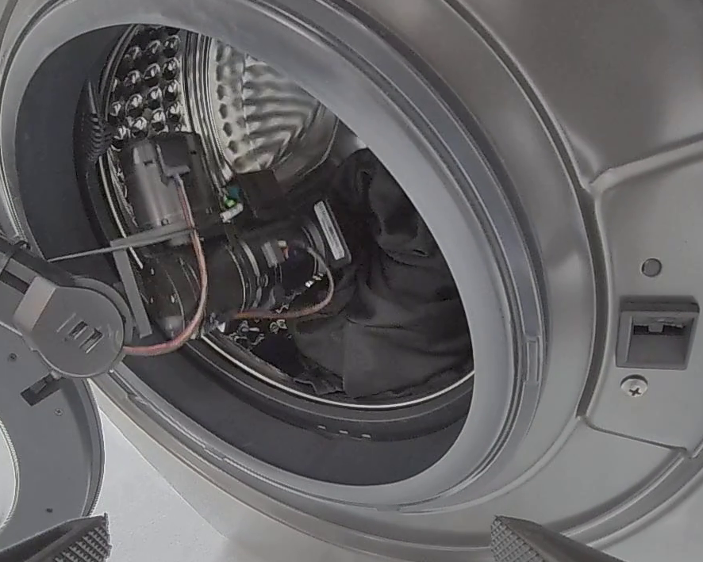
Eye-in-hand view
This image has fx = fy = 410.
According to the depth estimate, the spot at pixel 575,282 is 11.0 centimeters from the camera.
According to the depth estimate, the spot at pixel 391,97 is 9.9 centimeters from the camera.
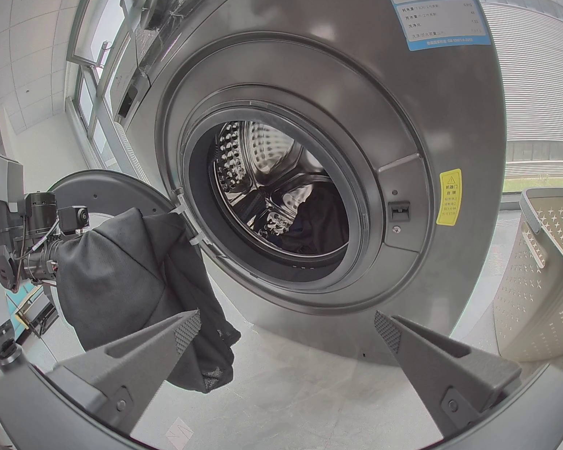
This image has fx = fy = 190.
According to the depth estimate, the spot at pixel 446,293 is 18.4 centimeters from the camera.
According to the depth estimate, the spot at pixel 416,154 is 13.0 centimeters from the camera.
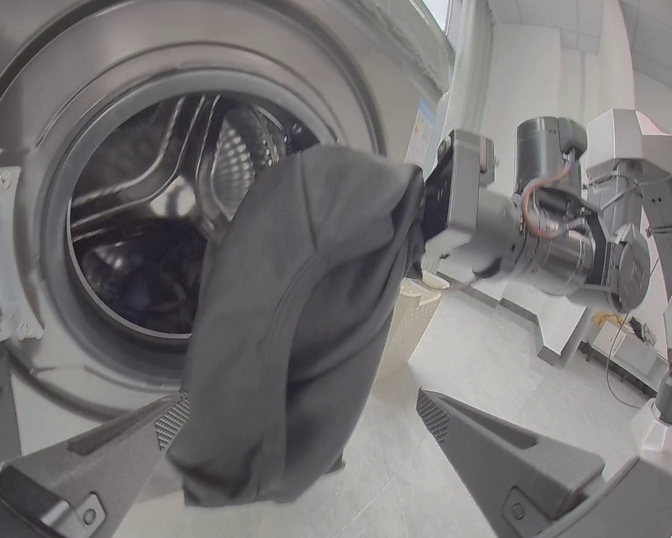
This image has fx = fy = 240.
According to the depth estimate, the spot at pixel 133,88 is 10.0 centimeters from the camera.
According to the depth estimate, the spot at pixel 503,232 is 14.5 centimeters from the camera.
